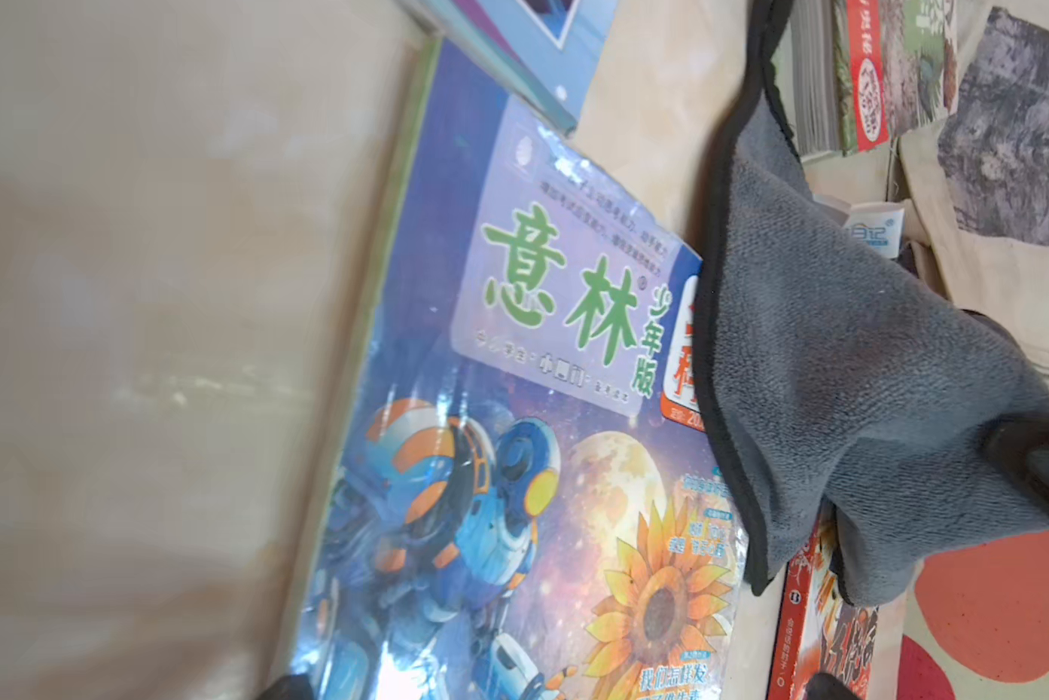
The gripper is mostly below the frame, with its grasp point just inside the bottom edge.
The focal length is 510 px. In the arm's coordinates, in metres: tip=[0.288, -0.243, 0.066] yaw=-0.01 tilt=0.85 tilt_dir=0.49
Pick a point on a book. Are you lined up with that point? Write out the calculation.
Book: pixel (515, 591)
Where the gripper would land, going straight down: (426, 606)
Error right in the picture ≈ 0.028 m
Error up in the picture ≈ -0.005 m (measured in the arm's xy plane; from this camera angle, the point appears above the landing spot)
Picture right, in the arm's axes = (cos(yaw), sin(yaw)) = (cos(-0.01), sin(-0.01)) = (1.000, -0.010)
Picture up, in the arm's axes = (-sin(yaw), cos(yaw)) = (0.010, 1.000)
Move = error right × picture right + error up × picture up = 0.028 × (1.000, -0.010) + (-0.005) × (0.010, 1.000) = (0.028, -0.005) m
New position = tip + move = (0.288, -0.243) + (0.028, -0.005) = (0.316, -0.248) m
Length of the move = √(0.028² + (-0.005)²) = 0.028 m
Lined up (within 0.02 m)? 0.028 ≥ 0.02, so no
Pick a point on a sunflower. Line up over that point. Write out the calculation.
Sunflower: pixel (660, 610)
Where the gripper would land, going straight down: (426, 606)
Error right in the picture ≈ 0.099 m
Error up in the picture ≈ -0.035 m
Picture right, in the arm's axes = (cos(yaw), sin(yaw)) = (cos(-0.01), sin(-0.01)) = (1.000, -0.010)
Picture up, in the arm's axes = (-sin(yaw), cos(yaw)) = (0.010, 1.000)
Move = error right × picture right + error up × picture up = 0.099 × (1.000, -0.010) + (-0.035) × (0.010, 1.000) = (0.099, -0.036) m
New position = tip + move = (0.288, -0.243) + (0.099, -0.036) = (0.387, -0.279) m
Length of the move = √(0.099² + (-0.036)²) = 0.105 m
Already lined up (within 0.02 m)? 0.105 ≥ 0.02, so no
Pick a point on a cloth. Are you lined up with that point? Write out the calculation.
Cloth: pixel (856, 384)
Where the gripper would land, going straight down: (426, 606)
Error right in the picture ≈ 0.161 m
Error up in the picture ≈ 0.048 m
Picture right, in the arm's axes = (cos(yaw), sin(yaw)) = (cos(-0.01), sin(-0.01)) = (1.000, -0.010)
Picture up, in the arm's axes = (-sin(yaw), cos(yaw)) = (0.010, 1.000)
Move = error right × picture right + error up × picture up = 0.161 × (1.000, -0.010) + 0.048 × (0.010, 1.000) = (0.161, 0.046) m
New position = tip + move = (0.288, -0.243) + (0.161, 0.046) = (0.449, -0.197) m
Length of the move = √(0.161² + 0.046²) = 0.167 m
Lined up (within 0.02 m)? 0.167 ≥ 0.02, so no
